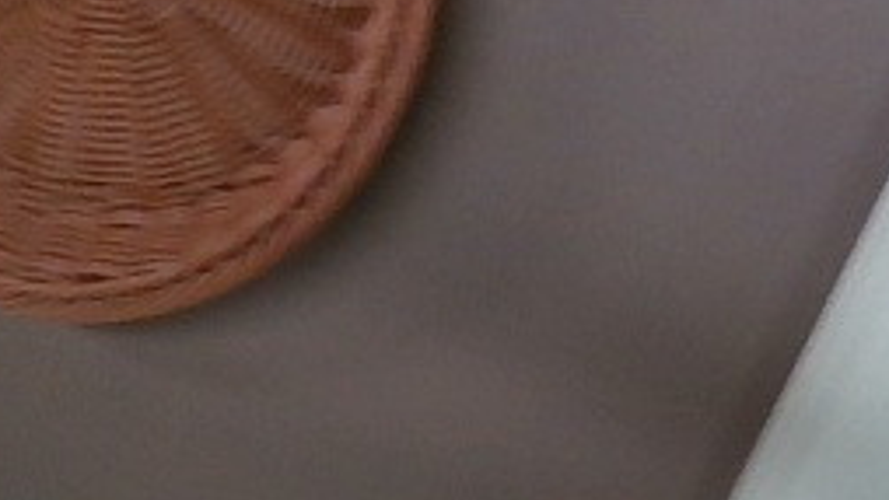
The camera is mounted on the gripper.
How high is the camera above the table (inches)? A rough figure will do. 20 in
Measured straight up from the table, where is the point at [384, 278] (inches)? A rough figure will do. 0 in
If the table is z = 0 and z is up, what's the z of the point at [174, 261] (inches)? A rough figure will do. 2 in
